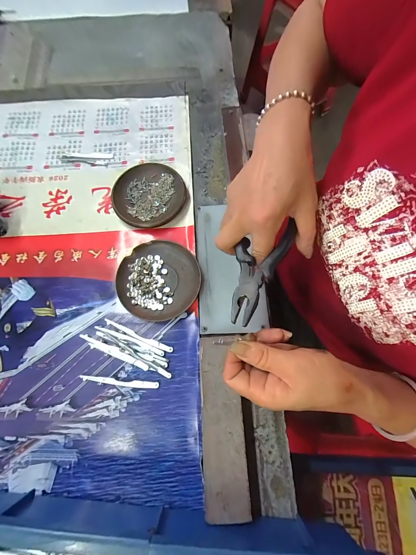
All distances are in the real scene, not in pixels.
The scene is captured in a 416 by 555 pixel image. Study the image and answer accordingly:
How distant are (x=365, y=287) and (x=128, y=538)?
31.0 cm

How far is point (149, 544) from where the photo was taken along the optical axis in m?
0.20

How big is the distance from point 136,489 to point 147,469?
2.2cm

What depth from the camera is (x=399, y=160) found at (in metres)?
0.18

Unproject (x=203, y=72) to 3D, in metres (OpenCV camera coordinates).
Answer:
(-0.010, -0.412, 0.466)

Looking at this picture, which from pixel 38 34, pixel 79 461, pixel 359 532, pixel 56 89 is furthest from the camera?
pixel 38 34

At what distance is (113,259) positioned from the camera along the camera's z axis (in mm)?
351

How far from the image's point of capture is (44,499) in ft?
0.87

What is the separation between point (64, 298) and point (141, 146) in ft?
0.94

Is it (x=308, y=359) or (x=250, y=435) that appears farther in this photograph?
(x=250, y=435)

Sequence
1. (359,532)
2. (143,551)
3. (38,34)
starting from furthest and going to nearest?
(38,34)
(359,532)
(143,551)

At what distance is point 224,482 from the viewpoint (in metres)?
0.25

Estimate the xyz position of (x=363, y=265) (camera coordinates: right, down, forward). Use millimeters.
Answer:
(151, -12, 224)

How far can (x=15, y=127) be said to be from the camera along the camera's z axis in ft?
1.43

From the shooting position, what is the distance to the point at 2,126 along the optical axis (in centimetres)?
43.4

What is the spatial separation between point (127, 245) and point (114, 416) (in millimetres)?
234

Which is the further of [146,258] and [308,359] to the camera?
[146,258]

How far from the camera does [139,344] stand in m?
0.31

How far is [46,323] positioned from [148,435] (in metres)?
0.21

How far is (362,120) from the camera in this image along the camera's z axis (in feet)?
0.70

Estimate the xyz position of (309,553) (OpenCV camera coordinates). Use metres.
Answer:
(0.086, 0.233, 0.196)

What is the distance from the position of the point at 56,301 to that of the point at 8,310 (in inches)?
2.68

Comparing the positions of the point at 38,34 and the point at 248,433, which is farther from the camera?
the point at 38,34
